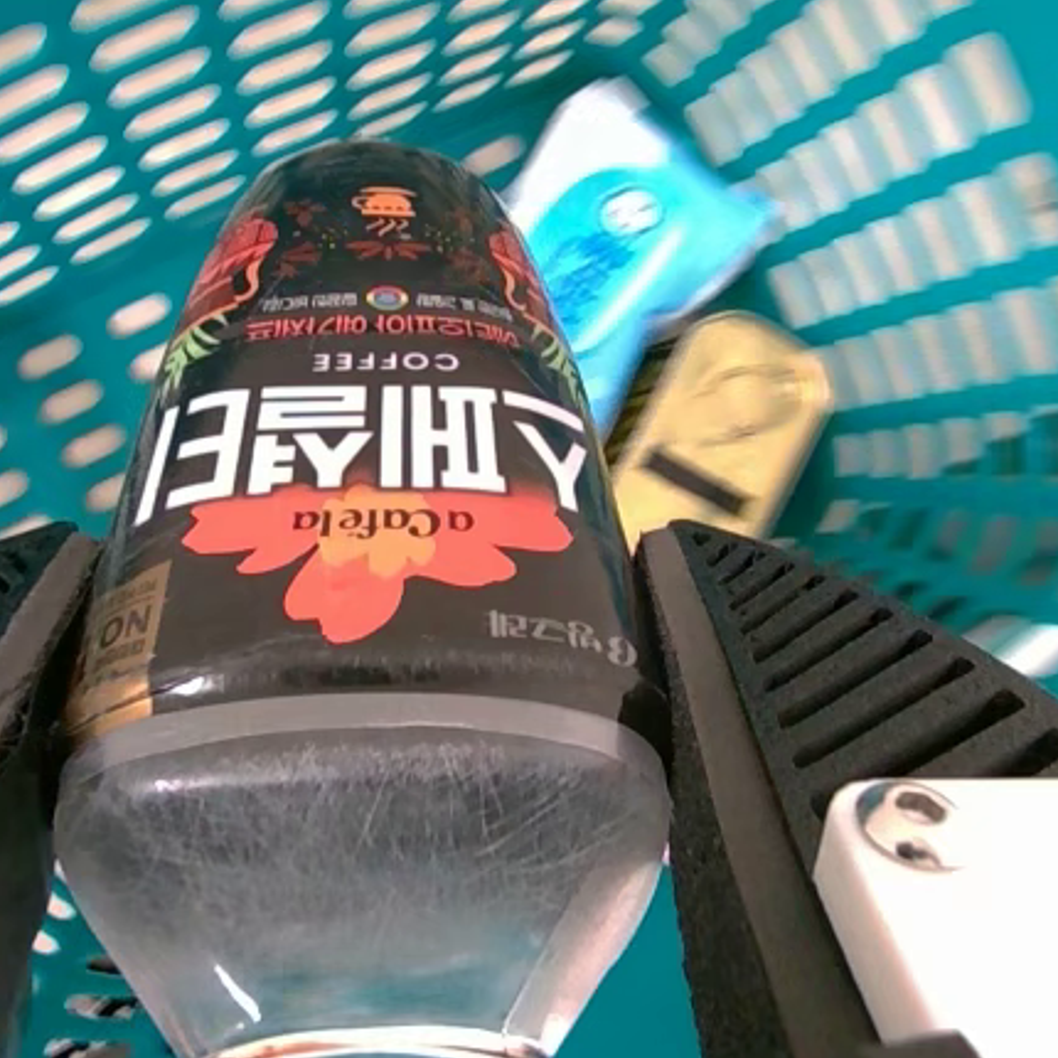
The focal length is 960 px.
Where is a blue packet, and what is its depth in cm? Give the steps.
Pixel: (633, 232)
Edge pixels: (518, 177), (686, 317)
Size in pixels = √((686 − 518)² + (317 − 177)²) = 219 px
Actual size ≈ 7.4 cm
Depth = focal length × actual size / size in pixels = 960 × 7.4 / 219 = 32.4 cm
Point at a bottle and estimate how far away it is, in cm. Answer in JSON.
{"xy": [367, 803], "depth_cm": 8.4}
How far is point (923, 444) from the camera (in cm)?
31.8
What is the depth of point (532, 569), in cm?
9.7
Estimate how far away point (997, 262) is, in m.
0.27
